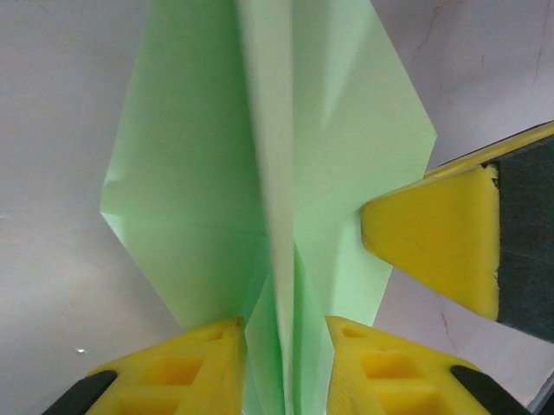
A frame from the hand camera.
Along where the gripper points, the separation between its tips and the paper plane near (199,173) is 1.8 centimetres.
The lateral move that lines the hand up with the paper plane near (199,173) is 2.3 centimetres to the left.
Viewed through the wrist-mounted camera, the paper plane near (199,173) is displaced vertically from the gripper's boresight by 4.0 centimetres up.
